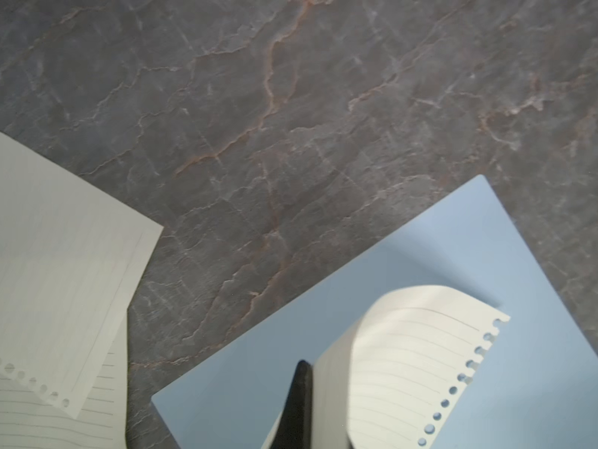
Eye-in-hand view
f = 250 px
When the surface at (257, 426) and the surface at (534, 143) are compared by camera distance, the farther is the surface at (257, 426).
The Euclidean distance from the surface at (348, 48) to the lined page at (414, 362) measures 188 millimeters.
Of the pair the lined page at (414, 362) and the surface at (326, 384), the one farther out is the lined page at (414, 362).
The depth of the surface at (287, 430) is 63 millimeters.
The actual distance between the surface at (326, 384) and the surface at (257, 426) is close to 130 millimeters.
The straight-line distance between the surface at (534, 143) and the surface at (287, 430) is 188 millimeters.
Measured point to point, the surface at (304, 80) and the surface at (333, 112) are 27 millimeters apart.
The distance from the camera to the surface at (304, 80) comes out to 160 millimeters.
